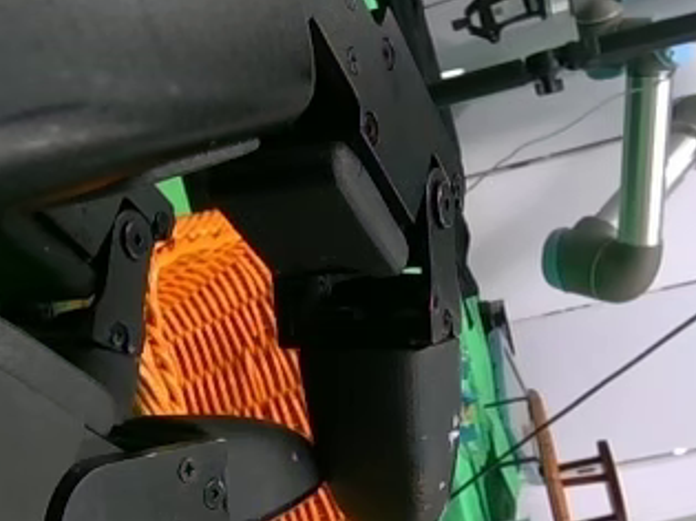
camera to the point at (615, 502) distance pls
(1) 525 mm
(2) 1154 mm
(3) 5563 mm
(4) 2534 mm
2
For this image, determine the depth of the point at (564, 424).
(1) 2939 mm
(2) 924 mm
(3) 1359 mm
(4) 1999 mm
4
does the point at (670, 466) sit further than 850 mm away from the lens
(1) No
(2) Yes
2
